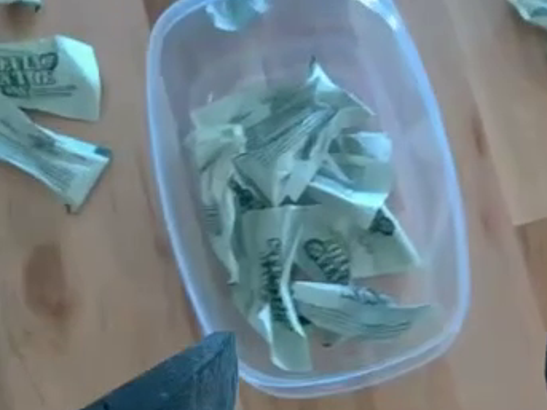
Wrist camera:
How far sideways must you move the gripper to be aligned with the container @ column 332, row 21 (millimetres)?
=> That's 19 mm left.
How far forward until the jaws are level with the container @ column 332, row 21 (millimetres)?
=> It's 158 mm.
